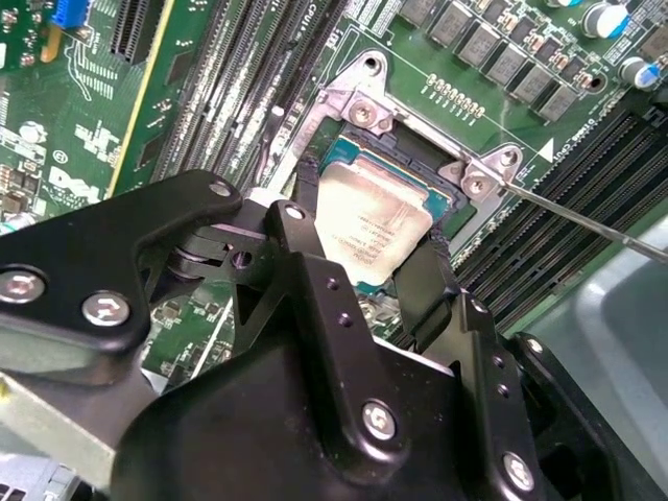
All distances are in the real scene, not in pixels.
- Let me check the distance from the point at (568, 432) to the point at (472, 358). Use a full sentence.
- The direct distance between the point at (568, 432) and the point at (472, 358) works out to 2.7 centimeters.
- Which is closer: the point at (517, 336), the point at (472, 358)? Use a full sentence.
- Looking at the point at (517, 336) and the point at (472, 358), the camera sits closer to the point at (472, 358).
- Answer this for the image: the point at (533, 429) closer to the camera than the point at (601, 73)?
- Yes
